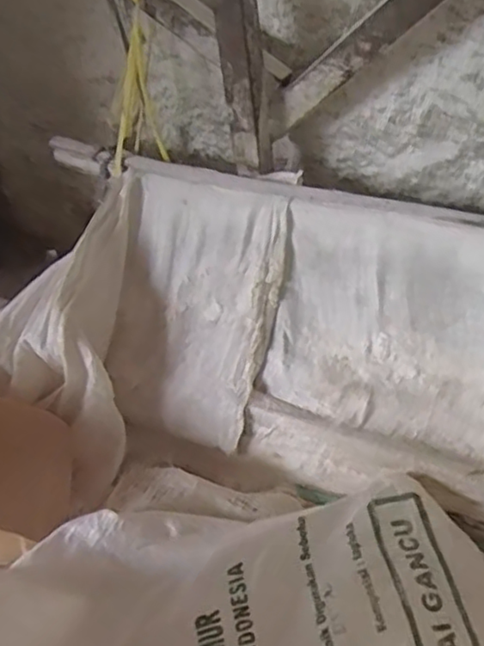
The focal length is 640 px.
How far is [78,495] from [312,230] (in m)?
0.542

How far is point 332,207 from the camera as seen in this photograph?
0.936 meters

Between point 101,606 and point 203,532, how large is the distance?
6.03 inches

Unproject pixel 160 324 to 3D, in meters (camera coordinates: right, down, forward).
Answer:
(-0.138, 0.003, 1.101)

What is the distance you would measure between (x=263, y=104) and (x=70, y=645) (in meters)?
0.776

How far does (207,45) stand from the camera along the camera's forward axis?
101.7 cm

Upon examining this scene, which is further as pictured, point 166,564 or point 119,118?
point 119,118

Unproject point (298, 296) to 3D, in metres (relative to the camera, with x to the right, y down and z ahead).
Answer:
(0.090, -0.042, 1.004)

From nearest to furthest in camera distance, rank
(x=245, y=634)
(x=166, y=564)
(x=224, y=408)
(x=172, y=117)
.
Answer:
(x=245, y=634) → (x=166, y=564) → (x=224, y=408) → (x=172, y=117)

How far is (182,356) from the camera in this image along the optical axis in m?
1.069

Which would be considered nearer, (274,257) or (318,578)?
(318,578)

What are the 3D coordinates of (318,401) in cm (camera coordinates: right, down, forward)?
(11.5, 11.7, 95.7)

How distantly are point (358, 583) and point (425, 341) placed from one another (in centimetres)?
35.1

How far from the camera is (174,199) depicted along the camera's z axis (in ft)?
3.537

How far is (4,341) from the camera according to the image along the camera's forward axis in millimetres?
1112

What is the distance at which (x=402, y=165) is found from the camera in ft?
3.236

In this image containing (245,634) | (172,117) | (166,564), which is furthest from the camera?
(172,117)

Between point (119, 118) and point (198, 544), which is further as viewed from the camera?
point (119, 118)

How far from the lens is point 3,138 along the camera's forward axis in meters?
1.421

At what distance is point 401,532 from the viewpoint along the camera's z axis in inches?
30.55

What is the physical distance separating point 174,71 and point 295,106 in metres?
0.258

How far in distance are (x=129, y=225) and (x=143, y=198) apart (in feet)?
0.173

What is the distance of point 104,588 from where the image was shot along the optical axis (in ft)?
2.626
